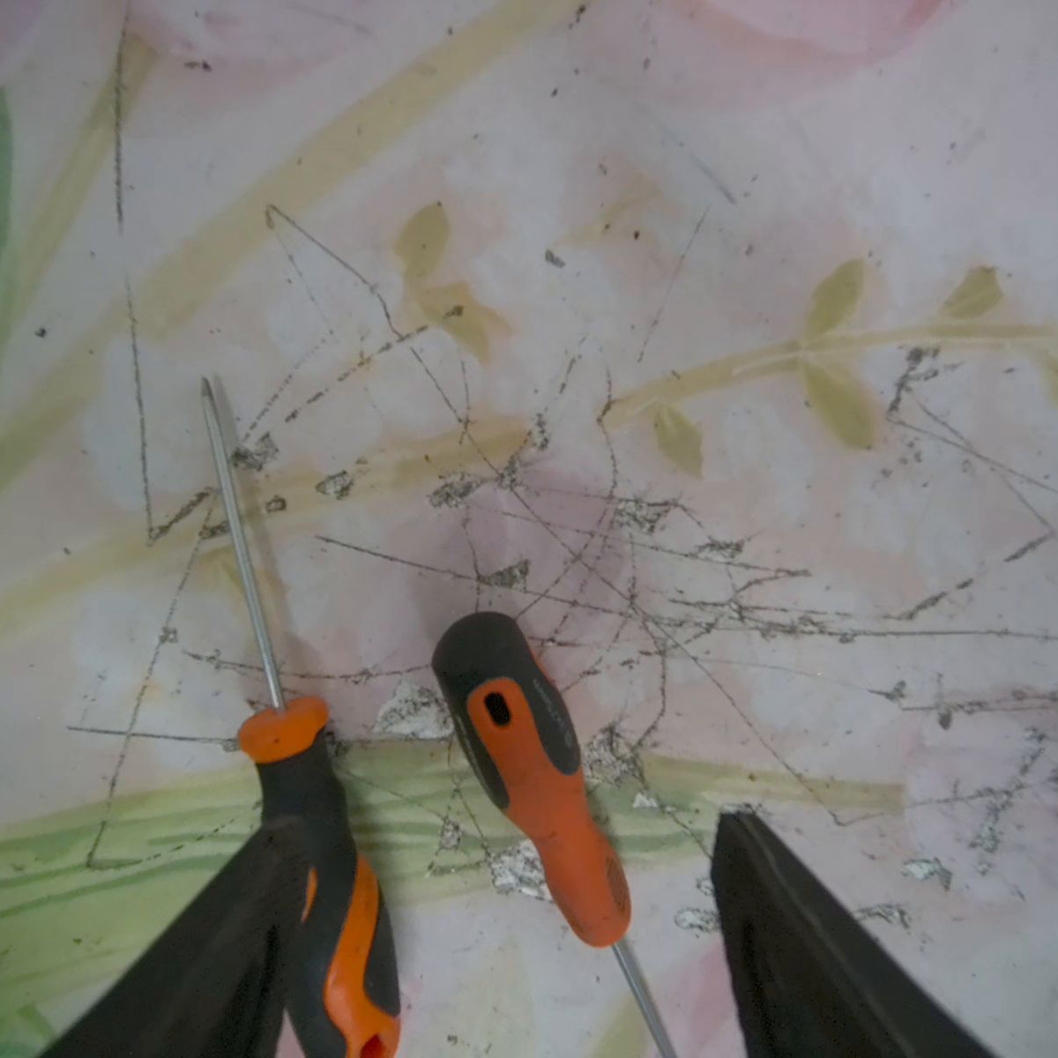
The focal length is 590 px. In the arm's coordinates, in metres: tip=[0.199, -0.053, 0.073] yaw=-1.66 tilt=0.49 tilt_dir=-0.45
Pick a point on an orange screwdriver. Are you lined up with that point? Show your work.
Orange screwdriver: at (531, 778)
Going straight down, the gripper lands at: (479, 758)
Offset right in the picture ≈ 0.011 m
Offset up in the picture ≈ -0.005 m
Picture right, in the arm's axes = (cos(yaw), sin(yaw)) = (cos(-1.66), sin(-1.66)) = (-0.089, -0.996)
Picture up, in the arm's axes = (-sin(yaw), cos(yaw)) = (0.996, -0.089)
Move = offset right × picture right + offset up × picture up = 0.011 × (-0.089, -0.996) + (-0.005) × (0.996, -0.089) = (-0.006, -0.011) m
Target = tip + move = (0.199, -0.053) + (-0.006, -0.011) = (0.193, -0.064) m
Distance to move = √((-0.006)² + (-0.011)²) = 0.013 m
Lined up (within 0.02 m)? 0.013 < 0.02, so yes
